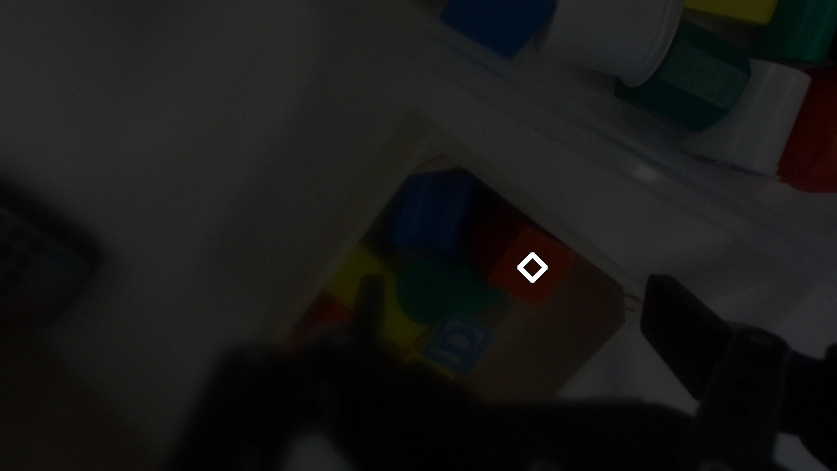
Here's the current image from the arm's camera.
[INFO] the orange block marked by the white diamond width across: 3 centimetres
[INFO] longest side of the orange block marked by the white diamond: 4 centimetres
